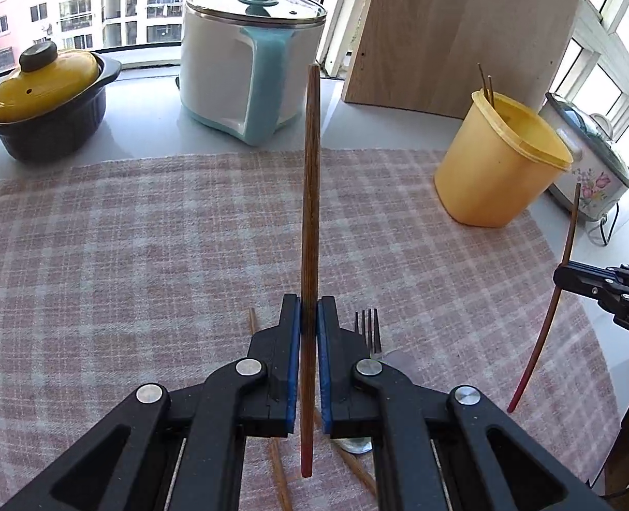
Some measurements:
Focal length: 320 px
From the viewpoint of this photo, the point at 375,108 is 47.7 cm away.
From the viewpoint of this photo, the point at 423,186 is 39.0 cm away.
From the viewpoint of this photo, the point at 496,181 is 30.1 cm away.
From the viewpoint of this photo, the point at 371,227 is 32.9 cm away.
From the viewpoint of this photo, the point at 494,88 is 51.2 cm away.
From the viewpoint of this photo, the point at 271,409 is 7.2 cm away.
